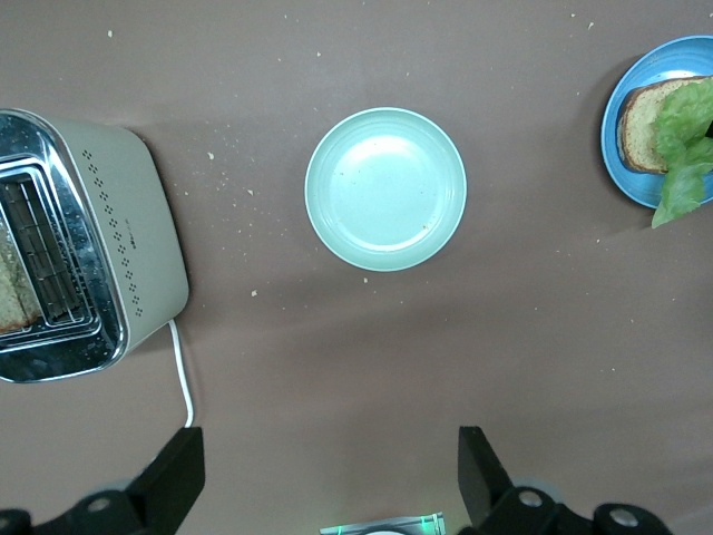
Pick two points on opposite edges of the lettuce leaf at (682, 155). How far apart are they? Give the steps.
Actual size ≈ 15.0 cm
Edges: (681, 214), (684, 85)
Size in pixels = √((684 - 681)² + (214 - 85)²) = 129 px
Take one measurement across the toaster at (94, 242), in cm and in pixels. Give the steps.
Actual size ≈ 24.9 cm
Edges: (94, 124), (94, 370)
Size in pixels = 370 - 124 = 246 px
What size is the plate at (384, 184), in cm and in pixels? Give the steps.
Actual size ≈ 19.8 cm
Edges: (386, 108), (386, 270)
Size in pixels = 270 - 108 = 162 px
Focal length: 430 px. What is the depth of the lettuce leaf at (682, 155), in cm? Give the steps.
Depth = focal length × actual size / size in pixels = 430 × 15.0 / 129 = 50.0 cm
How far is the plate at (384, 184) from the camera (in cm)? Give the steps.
Depth = focal length × actual size / size in pixels = 430 × 19.8 / 162 = 52.6 cm
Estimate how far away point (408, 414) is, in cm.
62.6
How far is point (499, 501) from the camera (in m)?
0.11
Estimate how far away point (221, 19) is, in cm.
50.5
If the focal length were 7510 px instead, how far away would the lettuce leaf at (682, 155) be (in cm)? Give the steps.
Depth = focal length × actual size / size in pixels = 7510 × 15.0 / 129 = 873.3 cm
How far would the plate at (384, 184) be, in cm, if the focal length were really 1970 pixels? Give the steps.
Depth = focal length × actual size / size in pixels = 1970 × 19.8 / 162 = 240.8 cm
